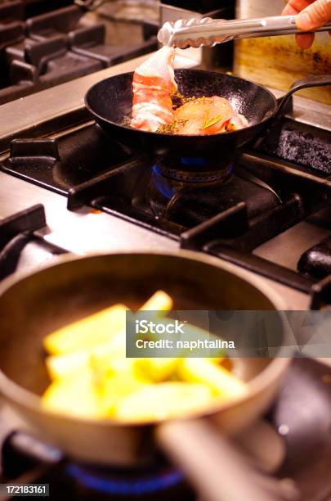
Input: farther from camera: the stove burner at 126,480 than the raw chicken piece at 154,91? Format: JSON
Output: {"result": false}
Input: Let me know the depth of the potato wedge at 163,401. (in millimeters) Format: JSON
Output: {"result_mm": 817}
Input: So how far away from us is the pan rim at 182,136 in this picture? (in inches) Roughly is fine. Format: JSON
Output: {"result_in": 49}
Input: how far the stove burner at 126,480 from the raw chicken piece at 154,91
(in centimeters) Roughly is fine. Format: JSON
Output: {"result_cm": 69}
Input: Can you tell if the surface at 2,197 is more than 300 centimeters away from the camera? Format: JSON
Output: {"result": false}
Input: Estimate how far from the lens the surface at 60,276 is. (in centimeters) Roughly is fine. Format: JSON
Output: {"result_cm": 96}
